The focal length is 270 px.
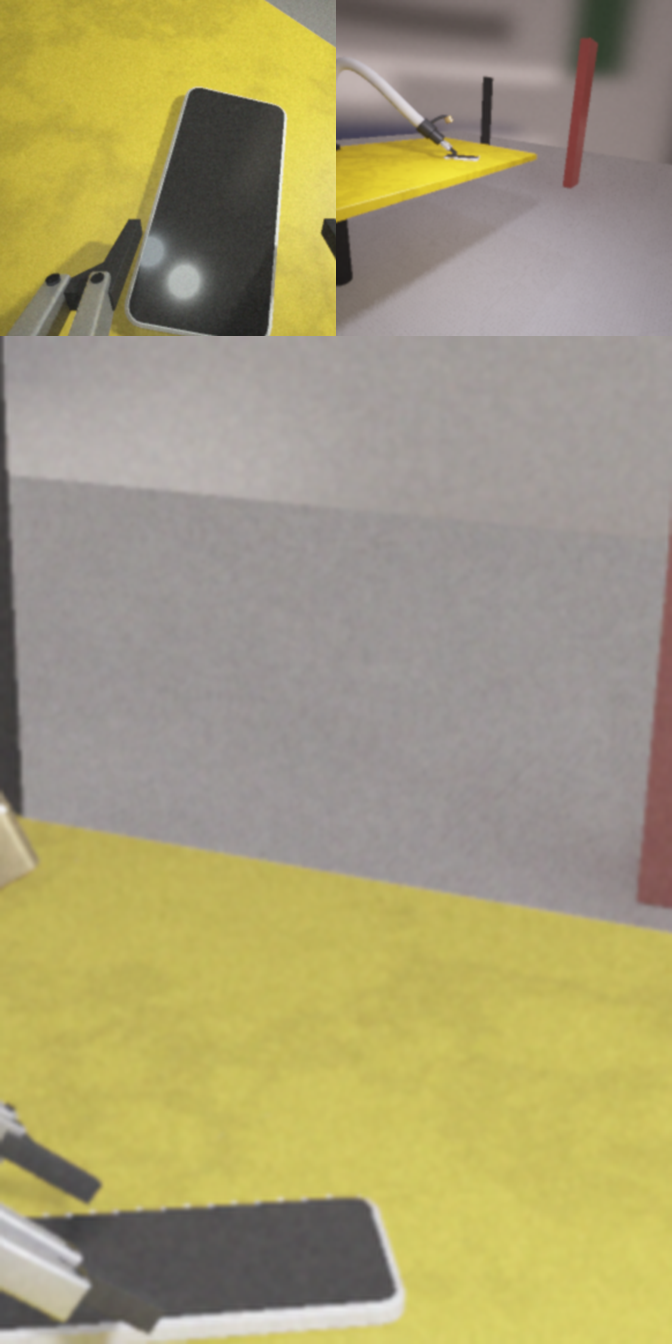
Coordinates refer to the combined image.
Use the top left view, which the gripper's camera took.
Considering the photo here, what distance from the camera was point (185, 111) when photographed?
0.550 feet

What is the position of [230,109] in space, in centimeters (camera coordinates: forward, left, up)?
(16.8, -4.1, 3.8)

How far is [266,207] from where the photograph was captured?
0.138 m

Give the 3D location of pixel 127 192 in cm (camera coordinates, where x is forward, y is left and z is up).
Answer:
(15.4, 2.1, -1.4)

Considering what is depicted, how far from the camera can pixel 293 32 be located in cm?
21.2

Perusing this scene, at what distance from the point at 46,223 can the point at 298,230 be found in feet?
0.440

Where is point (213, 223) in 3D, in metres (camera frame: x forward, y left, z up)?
(0.136, -0.024, -0.029)

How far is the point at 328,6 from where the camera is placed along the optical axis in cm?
124.9

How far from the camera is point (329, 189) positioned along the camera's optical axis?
15.0cm

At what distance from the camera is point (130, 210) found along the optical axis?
5.89 inches

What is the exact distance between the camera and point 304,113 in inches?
6.90

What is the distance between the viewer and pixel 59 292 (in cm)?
9.4

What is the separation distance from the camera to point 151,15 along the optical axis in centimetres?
21.9
